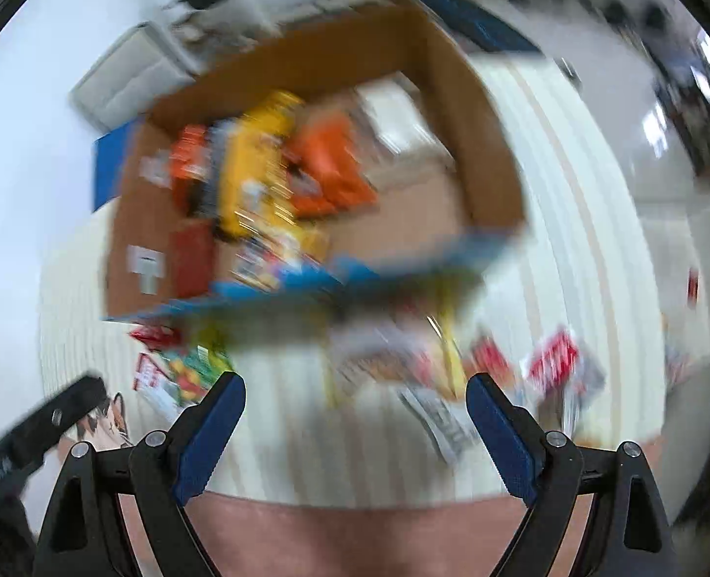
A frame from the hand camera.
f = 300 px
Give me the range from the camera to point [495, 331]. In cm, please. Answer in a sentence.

Point [495, 331] has a depth from the camera of 22.6 centimetres.

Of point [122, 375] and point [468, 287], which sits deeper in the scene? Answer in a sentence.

Looking at point [122, 375] and point [468, 287], the one further back is point [122, 375].

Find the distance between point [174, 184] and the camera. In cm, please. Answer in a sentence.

Relative to the camera, point [174, 184] sits at a depth of 26.6 centimetres.

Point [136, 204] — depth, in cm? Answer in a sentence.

Point [136, 204] appears at a camera distance of 24.2 centimetres.

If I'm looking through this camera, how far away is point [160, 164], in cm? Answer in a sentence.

The distance between the lens and point [160, 164] is 27.2 centimetres.

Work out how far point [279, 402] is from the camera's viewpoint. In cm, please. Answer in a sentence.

The depth at point [279, 402] is 25.9 centimetres.

